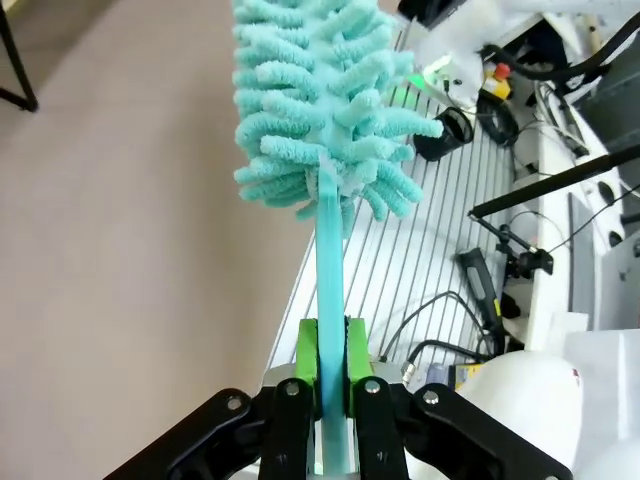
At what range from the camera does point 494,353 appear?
0.703 m

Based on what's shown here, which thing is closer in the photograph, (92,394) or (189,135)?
(92,394)

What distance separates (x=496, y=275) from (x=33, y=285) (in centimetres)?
82.5

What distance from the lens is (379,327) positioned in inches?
24.00

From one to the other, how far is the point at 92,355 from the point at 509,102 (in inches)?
44.12

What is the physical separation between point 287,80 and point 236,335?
0.310 meters

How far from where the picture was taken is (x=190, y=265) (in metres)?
0.369

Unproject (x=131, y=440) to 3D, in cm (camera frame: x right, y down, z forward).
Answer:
(-19.7, 20.3, 30.3)

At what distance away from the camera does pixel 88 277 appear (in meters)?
0.320

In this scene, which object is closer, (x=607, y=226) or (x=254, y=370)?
(x=254, y=370)

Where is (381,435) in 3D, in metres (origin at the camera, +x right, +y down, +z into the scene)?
(0.015, 0.047, 0.081)

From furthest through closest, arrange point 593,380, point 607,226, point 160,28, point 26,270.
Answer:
point 607,226 → point 593,380 → point 160,28 → point 26,270

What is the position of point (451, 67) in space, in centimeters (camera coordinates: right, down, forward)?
(30.3, -41.3, 73.7)

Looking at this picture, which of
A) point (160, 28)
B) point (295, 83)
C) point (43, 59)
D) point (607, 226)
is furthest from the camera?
point (607, 226)

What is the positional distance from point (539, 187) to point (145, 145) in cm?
55.2

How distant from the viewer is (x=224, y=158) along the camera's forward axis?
1.333 feet

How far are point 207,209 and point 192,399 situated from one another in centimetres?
20.7

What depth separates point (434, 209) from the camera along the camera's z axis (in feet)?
2.372

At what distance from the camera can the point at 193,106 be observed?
1.316 ft

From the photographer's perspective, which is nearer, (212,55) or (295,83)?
(295,83)

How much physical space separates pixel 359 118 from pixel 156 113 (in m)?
0.349

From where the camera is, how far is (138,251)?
1.140 feet

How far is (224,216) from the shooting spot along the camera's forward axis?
394 mm
